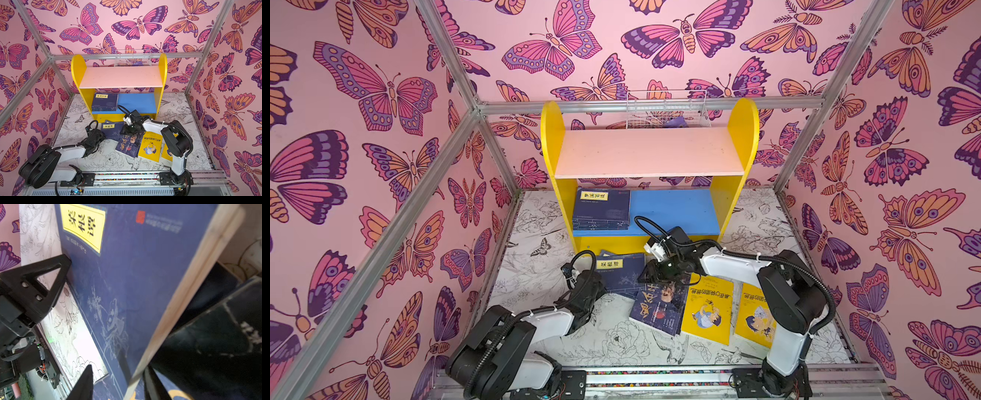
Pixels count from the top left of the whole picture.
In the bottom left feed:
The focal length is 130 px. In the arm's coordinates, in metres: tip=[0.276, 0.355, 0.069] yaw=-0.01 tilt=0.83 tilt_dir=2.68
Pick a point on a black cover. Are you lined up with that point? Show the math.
Black cover: at (238, 345)
Going straight down, the gripper lands at: (126, 364)
Error right in the picture: about 0.061 m
Error up in the picture: about 0.032 m
Picture right, in the arm's axes = (cos(yaw), sin(yaw)) = (cos(-0.01), sin(-0.01)) = (1.000, -0.010)
Picture up, in the arm's axes = (-sin(yaw), cos(yaw)) = (0.010, 1.000)
Move = error right * picture right + error up * picture up = 0.061 * (1.000, -0.010) + 0.032 * (0.010, 1.000) = (0.061, 0.031) m
Goal = tip + move = (0.276, 0.355) + (0.061, 0.031) = (0.337, 0.386) m
Length of the move = sqrt(0.061^2 + 0.031^2) = 0.068 m
Lined up (within 0.02 m)? 0.068 >= 0.02, so no
